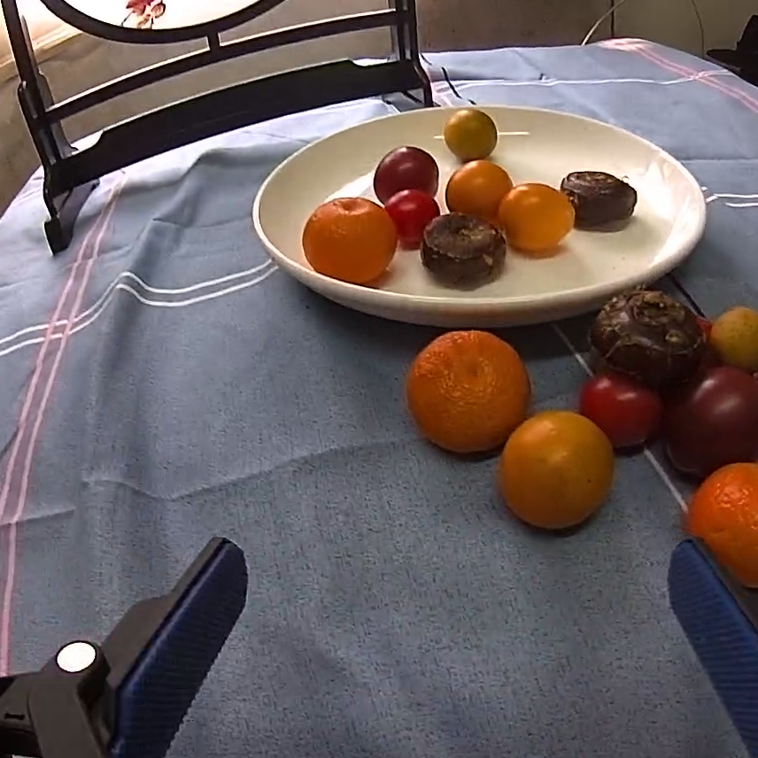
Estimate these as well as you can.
grip width for the tangerine seen at (x=466, y=386) (millimeters) = 43
the tangerine seen at (x=466, y=386) depth (from camera) (millimeters) = 181
the yellow-green fruit seen at (x=741, y=338) z distance from camera (millimeters) = 176
